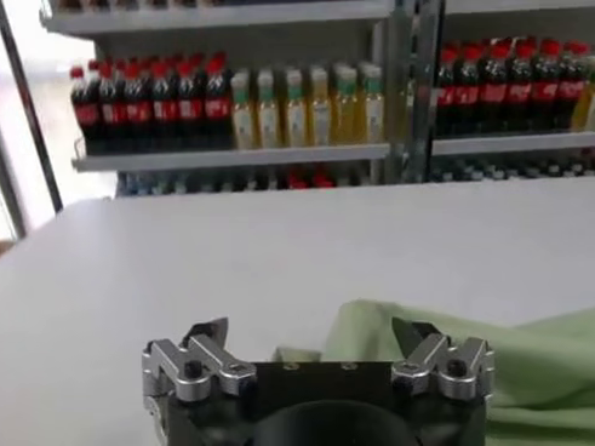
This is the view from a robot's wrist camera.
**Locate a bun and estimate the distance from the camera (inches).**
Not in view

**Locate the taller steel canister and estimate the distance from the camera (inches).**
Taller steel canister not found

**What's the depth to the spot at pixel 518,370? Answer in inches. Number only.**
10.5

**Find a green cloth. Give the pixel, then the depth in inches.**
531,362, 10.3 inches

